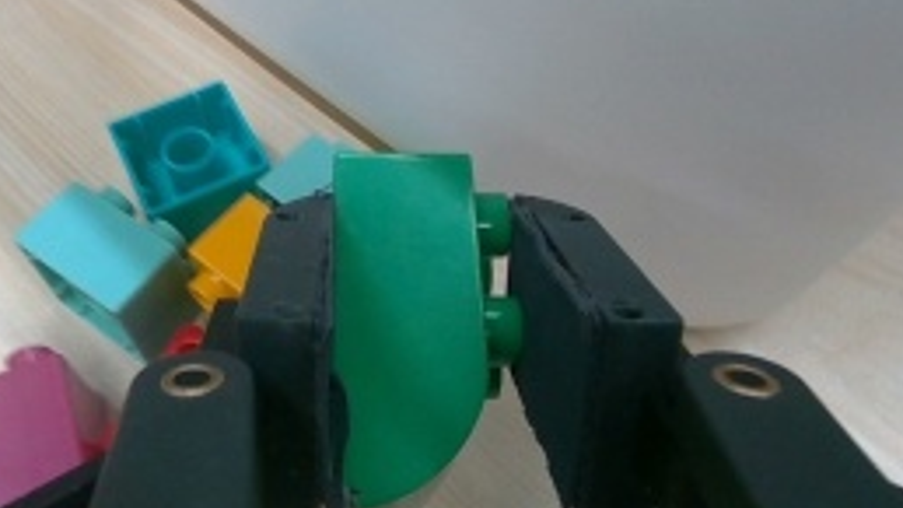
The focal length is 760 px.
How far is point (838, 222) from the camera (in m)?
0.124
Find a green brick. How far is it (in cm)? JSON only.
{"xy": [407, 331], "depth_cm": 9.7}
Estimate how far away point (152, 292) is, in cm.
16.1
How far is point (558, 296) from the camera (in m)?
0.083
